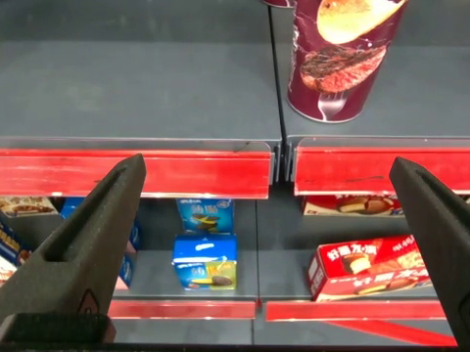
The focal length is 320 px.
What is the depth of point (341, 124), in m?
0.259
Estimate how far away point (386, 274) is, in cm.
50.7
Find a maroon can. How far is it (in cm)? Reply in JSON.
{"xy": [345, 28], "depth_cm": 20.0}
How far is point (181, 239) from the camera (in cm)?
50.1
